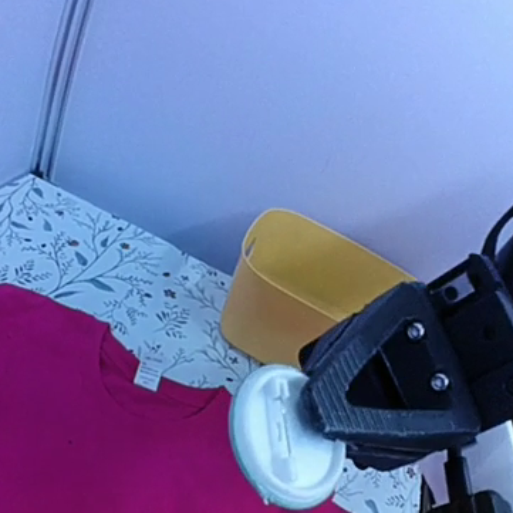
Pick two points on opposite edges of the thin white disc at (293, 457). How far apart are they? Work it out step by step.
Physical span ~ 4.2 cm
Endpoints: (248, 375), (319, 503)
Span in the image = sqrt((319 - 248)**2 + (503 - 375)**2) = 146 px
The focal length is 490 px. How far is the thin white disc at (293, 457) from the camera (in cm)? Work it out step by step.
Distance from the camera = focal length * physical span / span in the image = 490 * 4.2 / 146 = 14.1 cm
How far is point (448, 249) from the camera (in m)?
0.623
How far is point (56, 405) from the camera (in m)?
0.437
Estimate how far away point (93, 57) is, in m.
0.646
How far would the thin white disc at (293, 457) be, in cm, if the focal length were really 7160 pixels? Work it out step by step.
Distance from the camera = focal length * physical span / span in the image = 7160 * 4.2 / 146 = 206.0 cm
